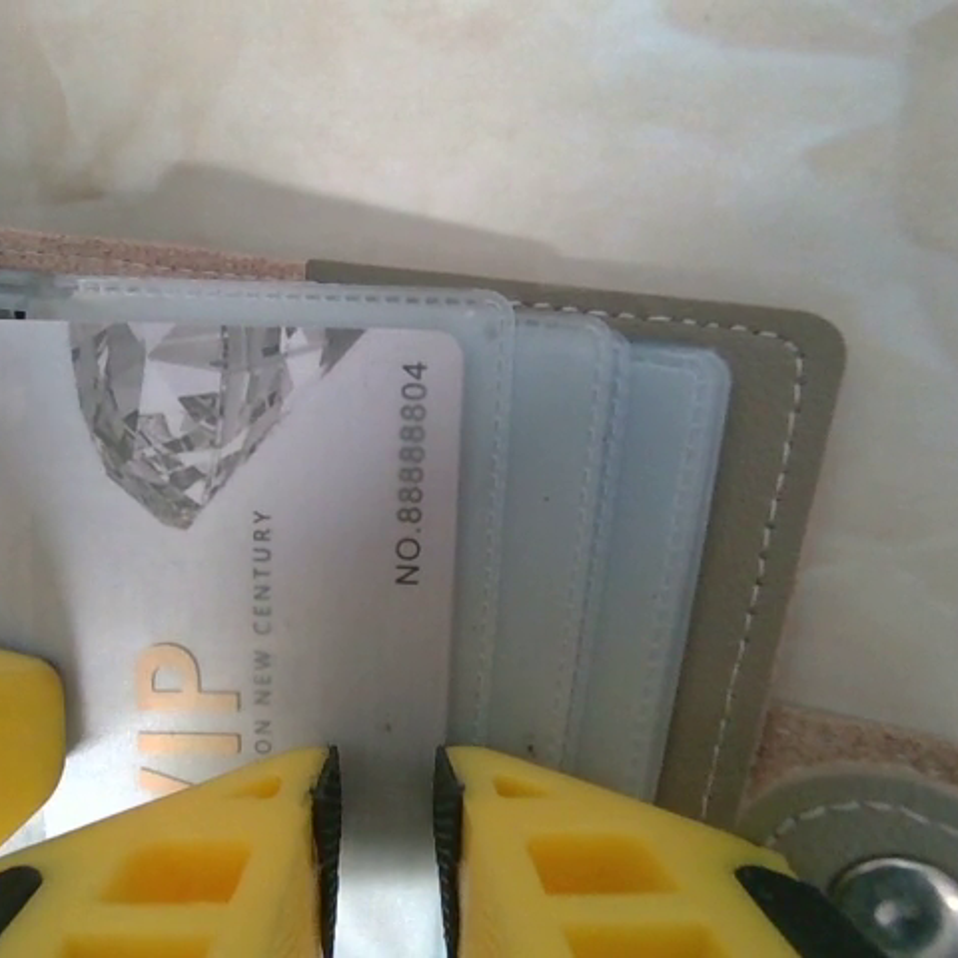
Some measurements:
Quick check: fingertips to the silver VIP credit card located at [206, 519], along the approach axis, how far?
about 0.7 centimetres
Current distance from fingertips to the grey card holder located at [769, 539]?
about 5.1 centimetres
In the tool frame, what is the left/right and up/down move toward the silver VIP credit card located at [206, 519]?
2.0 centimetres to the left, then 3.2 centimetres up
